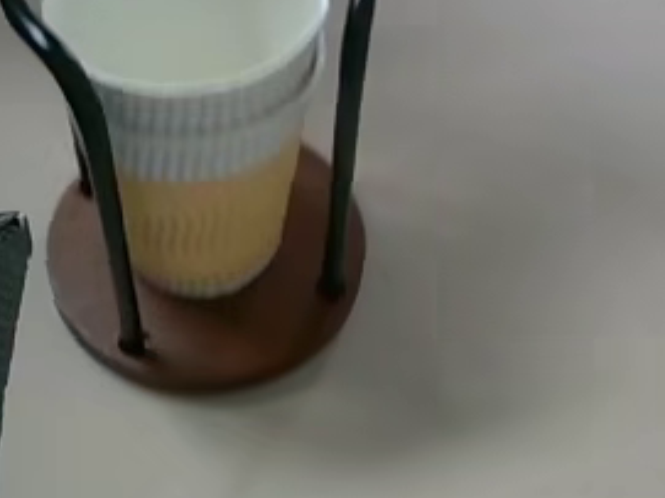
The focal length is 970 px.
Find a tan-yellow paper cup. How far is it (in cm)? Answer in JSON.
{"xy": [190, 13], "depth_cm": 25.3}
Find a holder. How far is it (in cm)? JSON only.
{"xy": [172, 344], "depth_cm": 29.8}
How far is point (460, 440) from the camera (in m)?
0.287
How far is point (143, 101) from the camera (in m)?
0.232
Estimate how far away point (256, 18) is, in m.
0.253
